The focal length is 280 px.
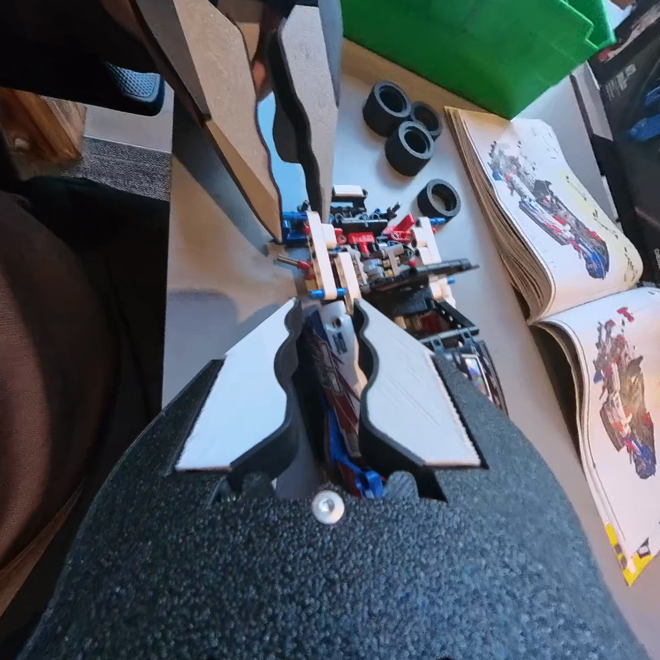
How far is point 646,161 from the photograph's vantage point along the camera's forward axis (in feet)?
1.414

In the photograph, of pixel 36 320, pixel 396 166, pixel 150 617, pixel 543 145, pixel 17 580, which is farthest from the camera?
pixel 543 145

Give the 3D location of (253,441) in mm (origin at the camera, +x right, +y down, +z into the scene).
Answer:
(-19, 27, 67)

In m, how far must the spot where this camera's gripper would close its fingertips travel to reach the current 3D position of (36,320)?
0.172

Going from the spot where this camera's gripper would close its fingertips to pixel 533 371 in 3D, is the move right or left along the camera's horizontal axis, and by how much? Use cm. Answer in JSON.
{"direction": "right", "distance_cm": 20.7}

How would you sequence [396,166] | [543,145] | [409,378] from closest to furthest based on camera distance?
[409,378], [396,166], [543,145]

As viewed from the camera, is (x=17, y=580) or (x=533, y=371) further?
(x=533, y=371)

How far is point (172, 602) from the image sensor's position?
0.041 metres

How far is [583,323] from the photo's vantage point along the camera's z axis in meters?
0.272

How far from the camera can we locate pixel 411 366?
92 millimetres

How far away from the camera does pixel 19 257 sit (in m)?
0.164

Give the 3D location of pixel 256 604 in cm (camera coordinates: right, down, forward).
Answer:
(-1.1, 4.0, 4.1)

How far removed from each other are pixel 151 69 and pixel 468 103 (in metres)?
0.350

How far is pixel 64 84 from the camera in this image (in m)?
0.214

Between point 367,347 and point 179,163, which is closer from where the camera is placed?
point 367,347

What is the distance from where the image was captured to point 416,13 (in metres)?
0.267

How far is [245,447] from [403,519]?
0.037 m

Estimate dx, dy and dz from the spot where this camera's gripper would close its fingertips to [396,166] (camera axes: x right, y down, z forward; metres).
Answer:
(0.067, -0.148, 0.121)

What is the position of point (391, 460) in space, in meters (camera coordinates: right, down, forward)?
(0.015, 0.032, 0.069)

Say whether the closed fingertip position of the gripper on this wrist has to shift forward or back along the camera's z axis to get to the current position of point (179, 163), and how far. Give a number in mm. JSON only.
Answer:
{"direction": "forward", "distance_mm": 50}

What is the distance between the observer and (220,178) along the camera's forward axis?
211 millimetres

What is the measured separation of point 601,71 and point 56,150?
124.7cm

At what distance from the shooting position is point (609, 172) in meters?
0.441

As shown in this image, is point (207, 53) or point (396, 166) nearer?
point (207, 53)

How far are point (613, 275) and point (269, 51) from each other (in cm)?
39.9

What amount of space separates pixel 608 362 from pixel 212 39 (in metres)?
0.393

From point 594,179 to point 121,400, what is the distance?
667 mm
